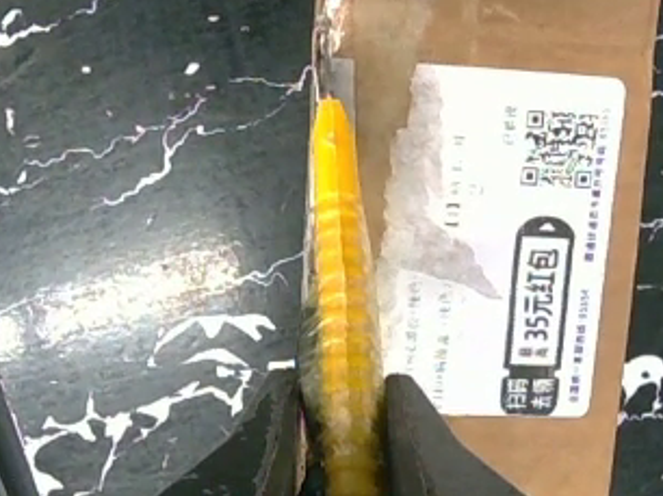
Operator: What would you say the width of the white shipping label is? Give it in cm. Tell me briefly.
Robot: The white shipping label: about 4.8cm.
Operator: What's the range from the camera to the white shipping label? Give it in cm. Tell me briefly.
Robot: 18.6cm, roughly.
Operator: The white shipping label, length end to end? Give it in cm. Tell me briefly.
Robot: About 7.5cm.
